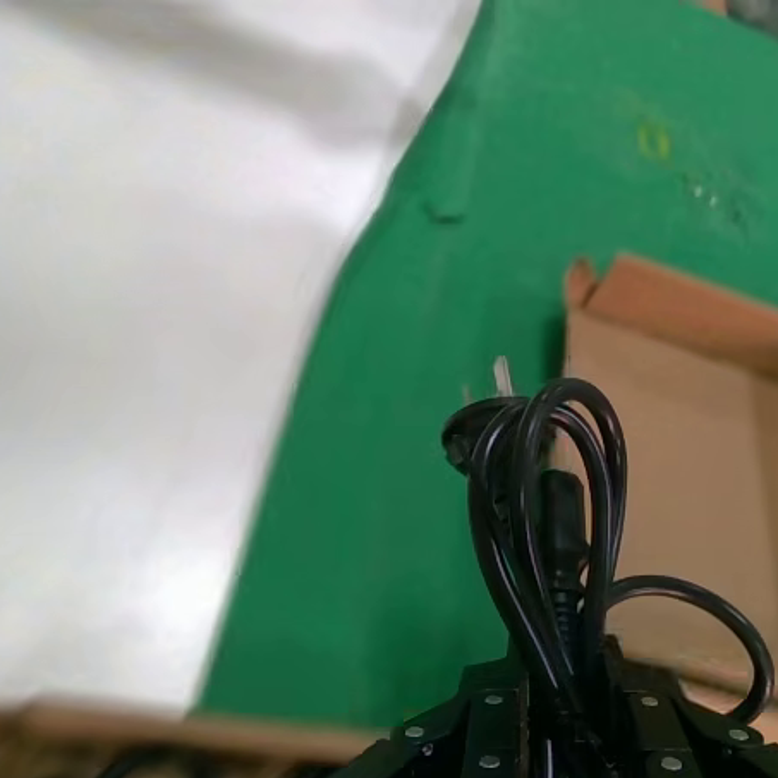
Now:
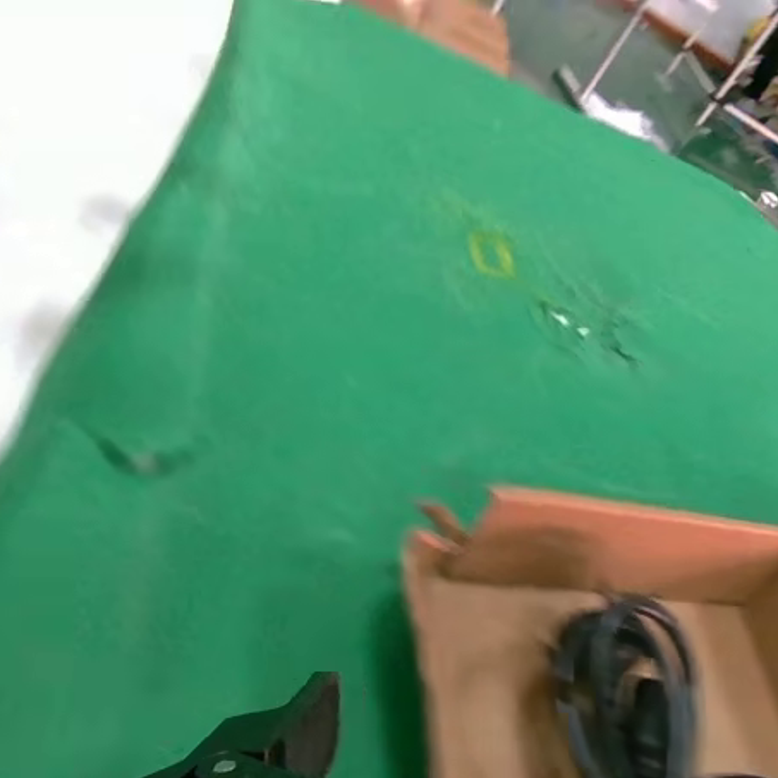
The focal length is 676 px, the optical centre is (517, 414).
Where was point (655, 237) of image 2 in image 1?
out of view
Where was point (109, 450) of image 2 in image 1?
[425, 207]
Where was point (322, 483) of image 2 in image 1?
[524, 253]
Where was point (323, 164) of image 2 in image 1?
[544, 70]
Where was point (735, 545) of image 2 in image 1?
[775, 327]
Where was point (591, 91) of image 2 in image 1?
out of view
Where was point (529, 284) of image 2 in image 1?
[678, 163]
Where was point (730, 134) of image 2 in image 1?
out of view
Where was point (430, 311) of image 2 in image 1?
[602, 172]
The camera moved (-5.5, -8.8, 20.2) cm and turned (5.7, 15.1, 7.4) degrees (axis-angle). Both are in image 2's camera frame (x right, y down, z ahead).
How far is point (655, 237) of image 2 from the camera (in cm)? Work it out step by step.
Match in image 1: out of view, so can't triangulate
Depth ≈ 59.7 cm
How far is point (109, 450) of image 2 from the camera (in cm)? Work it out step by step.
Match in image 1: (425, 207)
Lens distortion: small
Corrected for the turn = (425, 207) rotated by (-5.7, -15.1, -7.4) degrees = (214, 292)
Shift in y = 292 - 450 = -158 px
Pixels from centre = 292 - 414 = -122 px
Depth = (focal length · move down - pixels from centre · move ahead) / shift = (676 · (-8.8) - (-122) · 20.2) / (-158) = (-5948.8 - (-2464.4)) / (-158) = -3484.4 / (-158) = 22.1 cm
